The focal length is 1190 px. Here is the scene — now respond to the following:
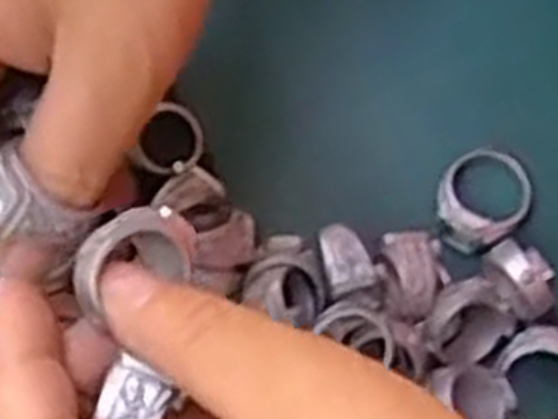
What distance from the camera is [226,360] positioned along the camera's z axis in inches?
9.12

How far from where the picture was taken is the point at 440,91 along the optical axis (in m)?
0.374

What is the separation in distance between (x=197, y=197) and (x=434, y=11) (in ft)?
0.324

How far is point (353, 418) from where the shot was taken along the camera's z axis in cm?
22.3

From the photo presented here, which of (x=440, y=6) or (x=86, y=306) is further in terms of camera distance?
(x=440, y=6)

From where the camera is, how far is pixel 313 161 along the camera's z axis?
0.368 m

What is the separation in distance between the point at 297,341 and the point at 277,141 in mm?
142

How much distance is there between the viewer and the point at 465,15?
1.239 feet

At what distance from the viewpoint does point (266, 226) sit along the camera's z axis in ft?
1.187

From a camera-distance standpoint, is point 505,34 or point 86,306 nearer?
point 86,306

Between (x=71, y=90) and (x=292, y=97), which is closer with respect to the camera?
(x=71, y=90)

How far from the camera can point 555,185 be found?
36.3 cm

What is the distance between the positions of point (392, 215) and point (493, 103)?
0.048 meters

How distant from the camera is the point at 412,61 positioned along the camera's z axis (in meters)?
0.376

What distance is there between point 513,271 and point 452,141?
1.99 inches

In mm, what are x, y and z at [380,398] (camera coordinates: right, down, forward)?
(19, 35, 227)

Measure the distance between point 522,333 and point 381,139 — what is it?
72 millimetres

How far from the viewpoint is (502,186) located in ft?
1.178

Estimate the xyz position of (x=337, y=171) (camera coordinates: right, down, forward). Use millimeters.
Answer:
(18, -12, 368)

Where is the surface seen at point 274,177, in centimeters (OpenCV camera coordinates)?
(-0.1, -1.0, 36.6)

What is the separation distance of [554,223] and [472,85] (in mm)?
50
